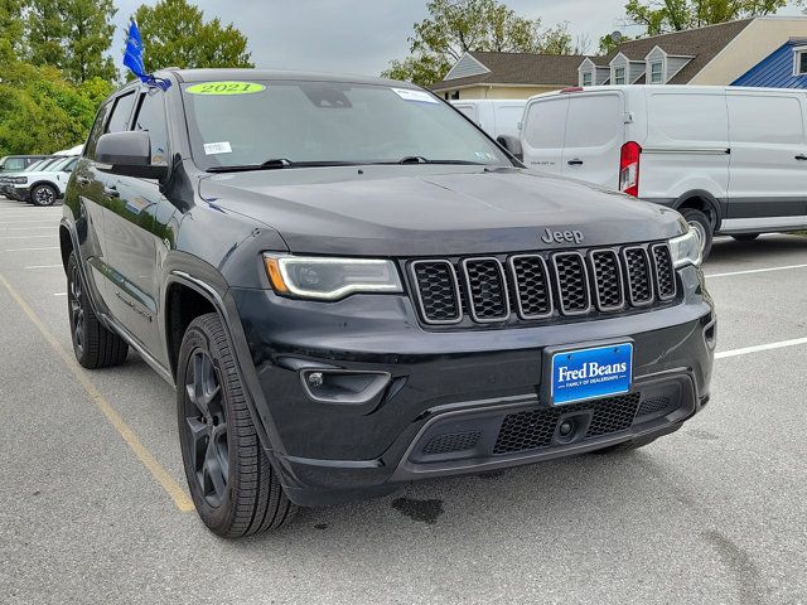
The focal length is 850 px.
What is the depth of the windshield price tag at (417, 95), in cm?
438.3
